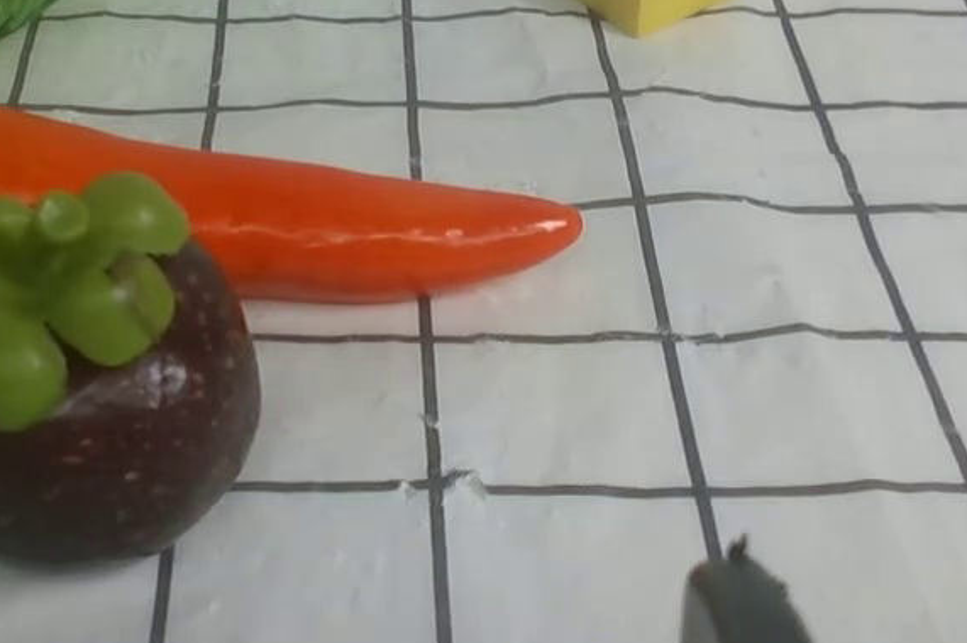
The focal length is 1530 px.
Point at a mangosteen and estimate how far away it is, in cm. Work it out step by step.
Location: (73, 357)
Opposite edges: (37, 203), (105, 560)
Span in the image = sqrt((105 - 37)^2 + (560 - 203)^2) = 363 px
Real span ≈ 6.2 cm
Distance = focal length * real span / span in the image = 1530 * 6.2 / 363 = 26.1 cm
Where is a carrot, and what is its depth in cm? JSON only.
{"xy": [314, 230], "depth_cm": 31.8}
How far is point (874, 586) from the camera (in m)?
0.278
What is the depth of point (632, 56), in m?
0.399
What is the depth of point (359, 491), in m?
0.294
